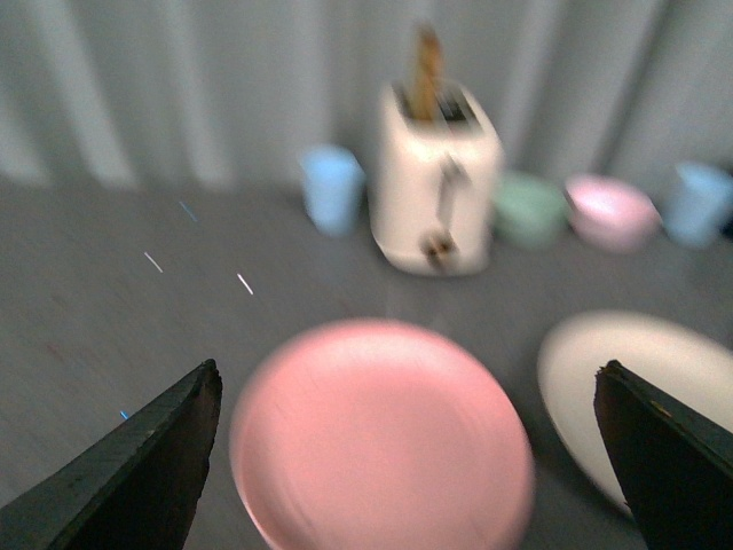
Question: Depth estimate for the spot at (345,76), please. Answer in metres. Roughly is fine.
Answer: Roughly 0.65 m from the viewpoint.

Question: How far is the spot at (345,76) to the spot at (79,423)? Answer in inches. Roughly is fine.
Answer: They're about 21 in apart.

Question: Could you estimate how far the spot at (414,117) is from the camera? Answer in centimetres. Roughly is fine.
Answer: It's about 49 cm away.

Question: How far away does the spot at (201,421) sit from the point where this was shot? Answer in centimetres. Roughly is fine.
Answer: 9 cm, roughly.

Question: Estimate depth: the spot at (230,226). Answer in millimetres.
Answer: Roughly 589 mm.

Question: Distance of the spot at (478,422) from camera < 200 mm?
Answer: No.

